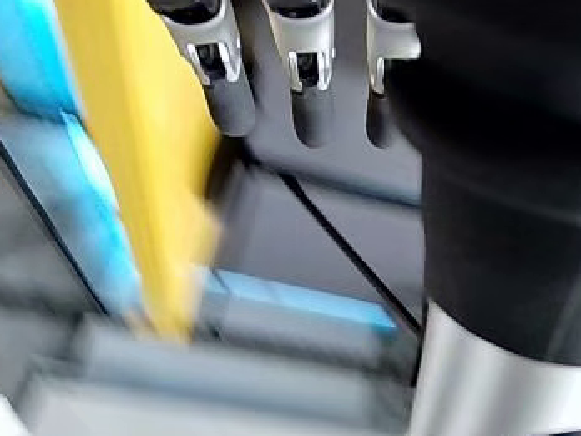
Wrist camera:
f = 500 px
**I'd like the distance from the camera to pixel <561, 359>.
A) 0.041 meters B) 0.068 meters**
B)

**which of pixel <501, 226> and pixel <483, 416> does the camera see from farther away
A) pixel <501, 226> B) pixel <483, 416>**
B)

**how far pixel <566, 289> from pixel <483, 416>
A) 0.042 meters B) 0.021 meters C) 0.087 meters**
A)

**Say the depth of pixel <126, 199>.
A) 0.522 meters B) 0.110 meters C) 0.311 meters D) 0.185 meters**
A)

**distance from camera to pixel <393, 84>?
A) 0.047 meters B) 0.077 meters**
B)

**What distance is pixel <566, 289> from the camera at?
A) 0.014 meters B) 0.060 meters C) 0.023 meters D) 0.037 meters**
B)

